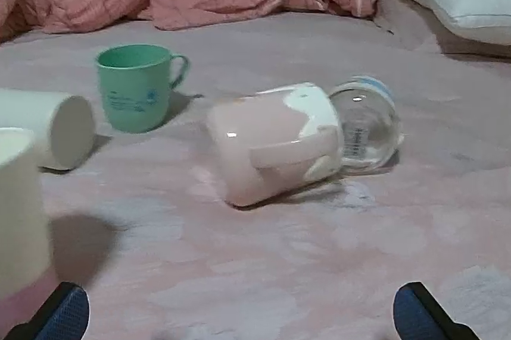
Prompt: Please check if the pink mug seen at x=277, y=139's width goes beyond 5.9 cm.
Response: yes

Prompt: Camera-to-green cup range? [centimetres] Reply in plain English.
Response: Its depth is about 37.1 cm.

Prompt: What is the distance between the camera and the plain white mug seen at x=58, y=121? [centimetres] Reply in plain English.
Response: It's 30.0 cm away.

